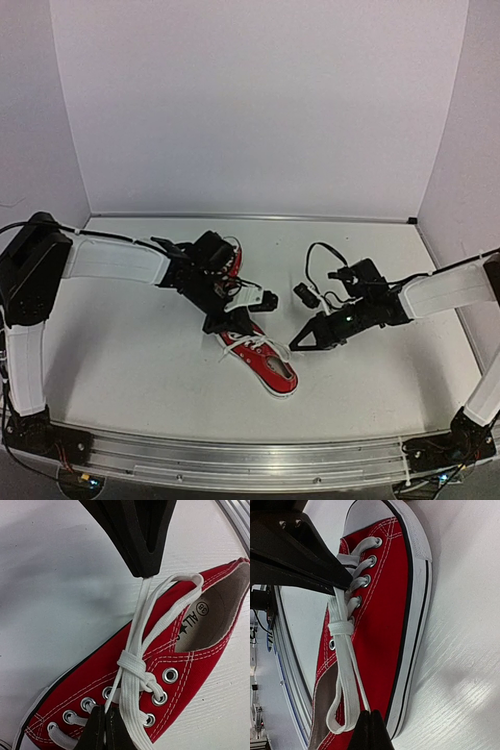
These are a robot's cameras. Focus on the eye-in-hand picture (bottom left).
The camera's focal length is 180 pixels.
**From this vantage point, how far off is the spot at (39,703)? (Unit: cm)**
11.1 centimetres.

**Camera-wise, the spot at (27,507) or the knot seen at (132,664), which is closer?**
The knot seen at (132,664).

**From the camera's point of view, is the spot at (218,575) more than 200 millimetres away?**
Nope.

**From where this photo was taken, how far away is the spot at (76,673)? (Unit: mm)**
114 millimetres.

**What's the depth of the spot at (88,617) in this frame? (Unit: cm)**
16.1 centimetres.

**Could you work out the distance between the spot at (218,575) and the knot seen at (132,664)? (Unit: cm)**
8.5 centimetres.

